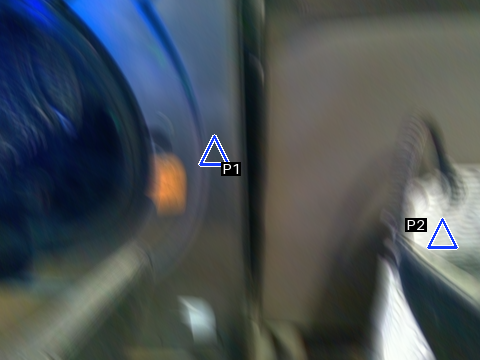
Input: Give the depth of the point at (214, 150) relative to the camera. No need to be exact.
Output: Close to 0.33 m.
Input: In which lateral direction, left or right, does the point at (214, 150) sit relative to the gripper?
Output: Left.
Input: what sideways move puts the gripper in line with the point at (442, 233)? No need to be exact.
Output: Looks like 0.24 m to the right.
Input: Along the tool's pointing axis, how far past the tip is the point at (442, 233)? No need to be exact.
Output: 0.21 m or so.
